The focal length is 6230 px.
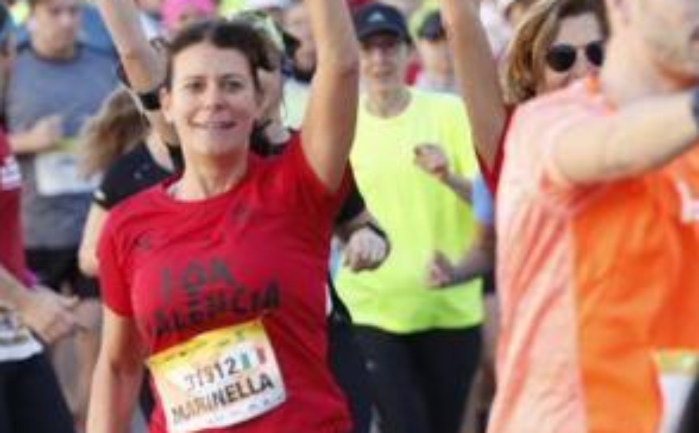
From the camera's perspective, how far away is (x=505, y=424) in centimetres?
1016

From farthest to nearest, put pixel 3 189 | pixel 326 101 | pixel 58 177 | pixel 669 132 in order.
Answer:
pixel 58 177, pixel 3 189, pixel 326 101, pixel 669 132

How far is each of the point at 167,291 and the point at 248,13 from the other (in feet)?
5.80

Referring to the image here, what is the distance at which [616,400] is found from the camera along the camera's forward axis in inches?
390

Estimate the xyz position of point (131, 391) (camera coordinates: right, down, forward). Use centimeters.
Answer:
(-48, 38, 1362)

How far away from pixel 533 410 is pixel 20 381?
342 inches

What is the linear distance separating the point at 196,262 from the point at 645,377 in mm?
3018

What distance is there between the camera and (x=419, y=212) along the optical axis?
19131 millimetres

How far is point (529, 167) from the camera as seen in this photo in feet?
32.7

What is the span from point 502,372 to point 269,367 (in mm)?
2697

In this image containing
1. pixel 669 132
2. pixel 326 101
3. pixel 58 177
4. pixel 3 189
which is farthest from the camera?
pixel 58 177

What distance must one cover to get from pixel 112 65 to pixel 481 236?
609 centimetres

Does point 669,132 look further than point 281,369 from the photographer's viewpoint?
No

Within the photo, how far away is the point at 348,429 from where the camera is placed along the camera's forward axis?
13196mm

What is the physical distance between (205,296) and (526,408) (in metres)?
2.79

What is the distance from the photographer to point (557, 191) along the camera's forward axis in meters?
9.83

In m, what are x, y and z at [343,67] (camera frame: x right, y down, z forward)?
(-0.01, -0.30, 12.45)

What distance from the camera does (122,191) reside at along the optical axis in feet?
58.6

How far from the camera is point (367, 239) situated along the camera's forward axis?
14.1 metres

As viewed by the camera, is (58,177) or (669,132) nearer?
(669,132)

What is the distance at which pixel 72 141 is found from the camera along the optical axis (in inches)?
940

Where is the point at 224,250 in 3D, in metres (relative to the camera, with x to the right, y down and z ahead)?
(-0.26, 0.07, 12.76)

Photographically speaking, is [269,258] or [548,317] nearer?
[548,317]
